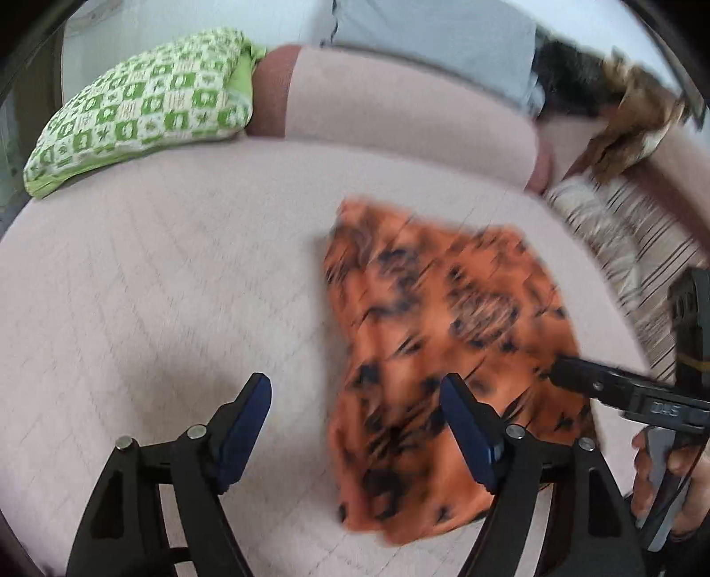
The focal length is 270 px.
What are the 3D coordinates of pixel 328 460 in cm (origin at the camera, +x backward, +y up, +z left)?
(-14.9, -9.6, 1.6)

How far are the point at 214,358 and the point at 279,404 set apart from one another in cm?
5.7

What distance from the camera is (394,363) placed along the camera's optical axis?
0.14 meters

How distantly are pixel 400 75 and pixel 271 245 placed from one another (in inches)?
20.56

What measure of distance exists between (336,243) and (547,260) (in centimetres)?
37.4

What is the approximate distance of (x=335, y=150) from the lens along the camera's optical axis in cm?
44.4

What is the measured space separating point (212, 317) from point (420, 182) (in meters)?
0.39

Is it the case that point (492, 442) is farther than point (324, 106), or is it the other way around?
point (324, 106)

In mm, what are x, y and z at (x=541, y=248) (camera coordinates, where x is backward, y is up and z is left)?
(-394, 100, -332)

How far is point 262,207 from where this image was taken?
0.29 metres

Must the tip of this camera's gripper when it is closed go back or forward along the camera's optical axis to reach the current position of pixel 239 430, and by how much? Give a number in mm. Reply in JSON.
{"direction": "back", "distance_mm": 52}

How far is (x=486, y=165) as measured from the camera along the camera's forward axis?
0.55m

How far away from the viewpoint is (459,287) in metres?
0.19

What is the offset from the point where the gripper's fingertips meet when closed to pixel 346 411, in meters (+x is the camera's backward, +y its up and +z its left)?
(-0.005, -0.021, 0.003)

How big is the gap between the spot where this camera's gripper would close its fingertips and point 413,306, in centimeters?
6.1

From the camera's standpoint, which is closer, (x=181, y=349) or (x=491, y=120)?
(x=181, y=349)

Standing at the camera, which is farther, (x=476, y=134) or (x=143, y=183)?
(x=476, y=134)

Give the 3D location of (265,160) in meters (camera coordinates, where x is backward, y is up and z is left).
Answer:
(-0.370, 0.226, 0.137)

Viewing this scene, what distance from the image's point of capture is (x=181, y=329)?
6.99 inches

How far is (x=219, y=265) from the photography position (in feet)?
0.73

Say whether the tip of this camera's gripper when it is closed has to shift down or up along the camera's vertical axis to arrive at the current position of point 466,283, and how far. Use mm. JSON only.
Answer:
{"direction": "up", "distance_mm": 51}

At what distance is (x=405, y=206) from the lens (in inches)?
13.92

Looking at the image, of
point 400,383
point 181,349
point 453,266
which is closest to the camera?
point 400,383

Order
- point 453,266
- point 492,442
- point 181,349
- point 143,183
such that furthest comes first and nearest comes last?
point 143,183
point 453,266
point 181,349
point 492,442

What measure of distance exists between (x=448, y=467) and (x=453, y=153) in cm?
62.4

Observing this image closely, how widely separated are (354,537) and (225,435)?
0.12m

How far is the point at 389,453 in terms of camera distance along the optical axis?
0.381 feet
